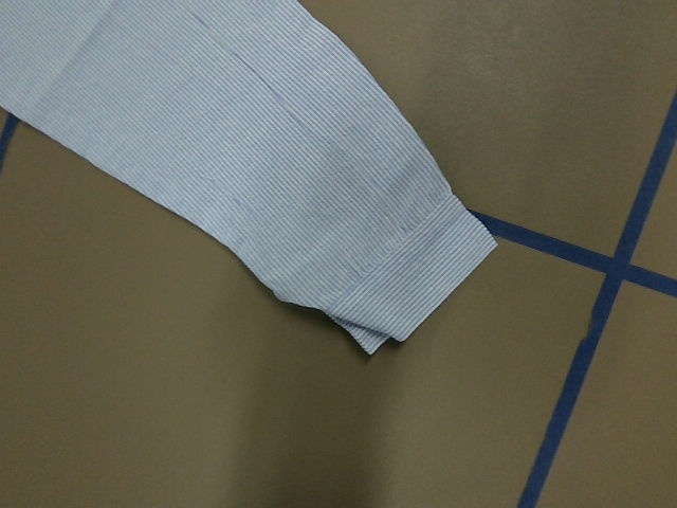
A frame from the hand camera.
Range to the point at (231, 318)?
316 mm

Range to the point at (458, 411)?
300 mm

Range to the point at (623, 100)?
290 mm

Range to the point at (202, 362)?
317 mm

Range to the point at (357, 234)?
304 mm

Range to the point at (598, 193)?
291 mm

